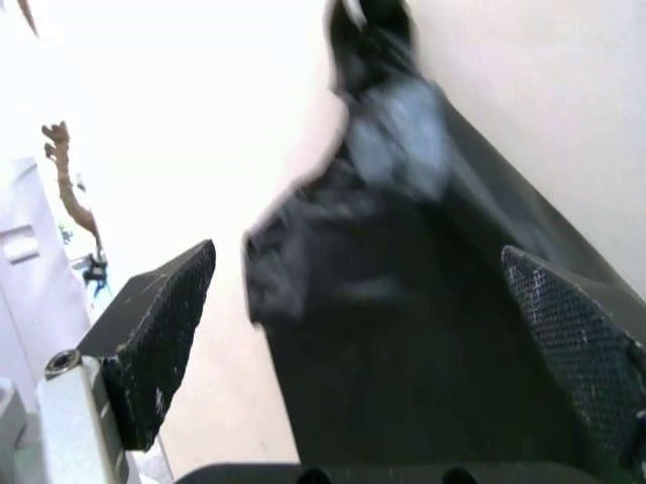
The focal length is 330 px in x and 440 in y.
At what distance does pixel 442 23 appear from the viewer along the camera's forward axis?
0.228 meters

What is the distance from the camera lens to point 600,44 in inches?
7.45

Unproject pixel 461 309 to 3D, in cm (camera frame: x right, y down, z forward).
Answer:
(9.9, 3.3, 22.7)

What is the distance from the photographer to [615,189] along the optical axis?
0.655ft

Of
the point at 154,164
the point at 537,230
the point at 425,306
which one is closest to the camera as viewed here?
the point at 537,230

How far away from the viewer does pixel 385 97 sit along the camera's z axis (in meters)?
0.208

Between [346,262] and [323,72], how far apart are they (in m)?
0.122

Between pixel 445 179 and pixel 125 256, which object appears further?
pixel 125 256

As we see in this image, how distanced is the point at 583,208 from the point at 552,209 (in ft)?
0.065

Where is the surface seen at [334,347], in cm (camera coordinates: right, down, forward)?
(1.3, 6.6, 28.1)

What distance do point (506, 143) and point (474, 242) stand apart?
6.8 centimetres

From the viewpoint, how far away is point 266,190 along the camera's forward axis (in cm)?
33.5

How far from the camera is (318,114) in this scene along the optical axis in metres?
0.285

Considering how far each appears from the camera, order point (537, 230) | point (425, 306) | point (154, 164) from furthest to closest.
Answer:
point (154, 164) → point (425, 306) → point (537, 230)

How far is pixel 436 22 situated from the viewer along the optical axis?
0.230 m

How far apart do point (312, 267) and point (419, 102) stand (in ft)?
0.407

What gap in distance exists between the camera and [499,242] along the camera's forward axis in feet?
0.613

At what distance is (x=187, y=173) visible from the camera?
1.291ft

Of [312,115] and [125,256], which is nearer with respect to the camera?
[312,115]

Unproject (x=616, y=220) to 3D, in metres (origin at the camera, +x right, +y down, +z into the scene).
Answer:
(0.186, -0.012, 0.203)

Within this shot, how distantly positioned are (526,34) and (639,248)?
0.398 ft

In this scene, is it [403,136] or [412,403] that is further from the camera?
[412,403]

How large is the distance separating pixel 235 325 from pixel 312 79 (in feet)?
0.807
